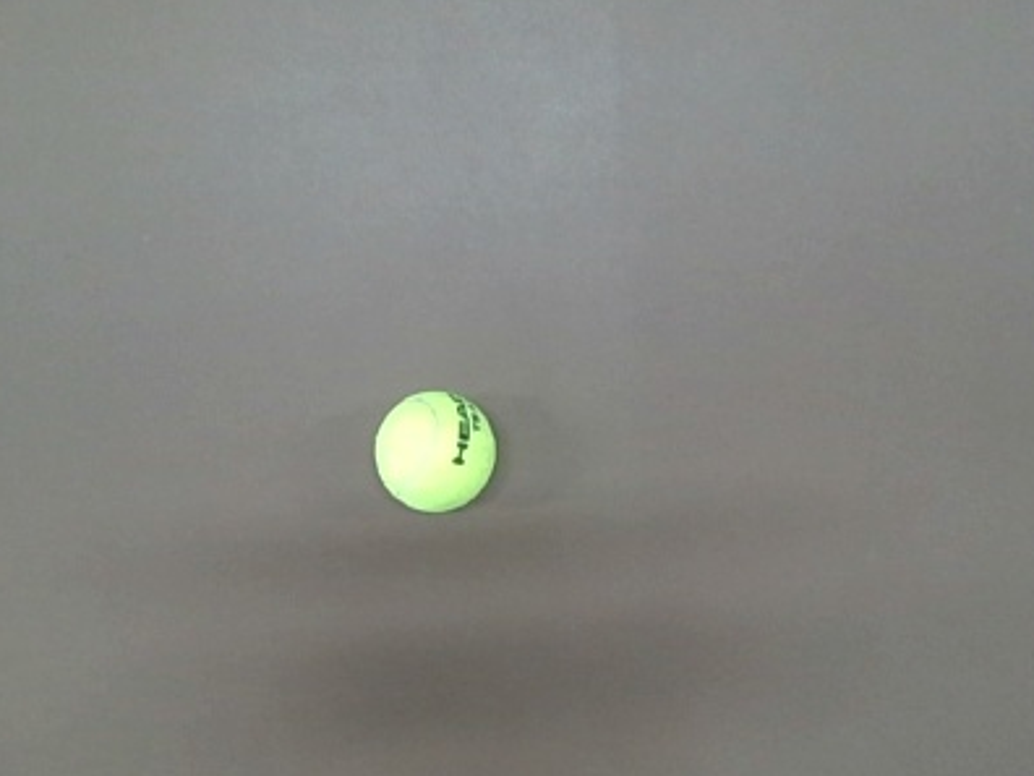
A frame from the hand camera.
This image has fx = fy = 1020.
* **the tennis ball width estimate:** 64 millimeters
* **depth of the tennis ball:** 532 millimeters
